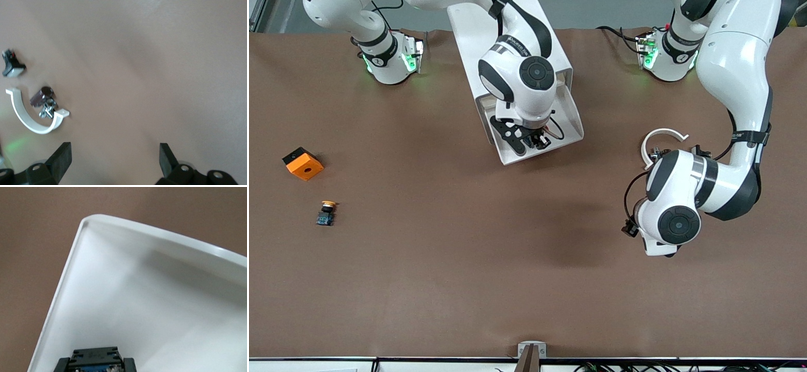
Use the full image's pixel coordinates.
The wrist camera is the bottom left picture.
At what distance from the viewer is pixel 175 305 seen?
183 millimetres

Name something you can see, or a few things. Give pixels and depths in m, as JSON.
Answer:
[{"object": "pulled-out white tray drawer", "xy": [168, 316], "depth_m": 0.184}]

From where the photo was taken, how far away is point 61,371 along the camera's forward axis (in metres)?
0.135

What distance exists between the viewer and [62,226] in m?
0.291

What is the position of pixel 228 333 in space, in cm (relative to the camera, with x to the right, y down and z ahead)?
(8.9, 4.6, 19.3)

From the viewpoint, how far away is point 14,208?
278 millimetres

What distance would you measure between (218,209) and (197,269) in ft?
0.644

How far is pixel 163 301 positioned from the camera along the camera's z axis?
0.181 meters

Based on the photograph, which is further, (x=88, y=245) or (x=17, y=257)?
(x=17, y=257)

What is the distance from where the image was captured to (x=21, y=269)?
0.943ft

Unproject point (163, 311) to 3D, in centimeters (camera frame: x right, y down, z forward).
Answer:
(3.2, 2.6, 18.3)

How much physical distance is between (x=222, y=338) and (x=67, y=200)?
0.780 feet

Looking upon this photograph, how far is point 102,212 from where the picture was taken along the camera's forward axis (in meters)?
0.298

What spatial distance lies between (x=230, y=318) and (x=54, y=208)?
0.237 m

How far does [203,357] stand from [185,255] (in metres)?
0.099

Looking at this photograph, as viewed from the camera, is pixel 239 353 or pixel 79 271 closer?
pixel 79 271

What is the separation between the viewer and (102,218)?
139mm

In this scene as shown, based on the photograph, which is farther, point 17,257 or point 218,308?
point 17,257
